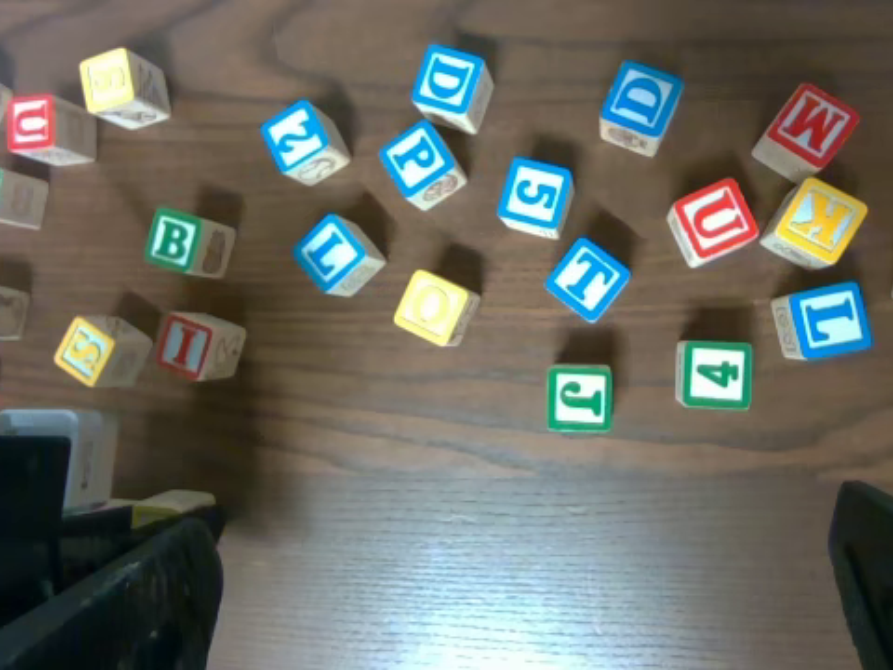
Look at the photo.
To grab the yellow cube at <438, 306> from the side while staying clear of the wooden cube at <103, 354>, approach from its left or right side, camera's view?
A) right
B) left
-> A
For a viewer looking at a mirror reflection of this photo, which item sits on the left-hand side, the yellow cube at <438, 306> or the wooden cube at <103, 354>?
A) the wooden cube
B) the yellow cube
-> B
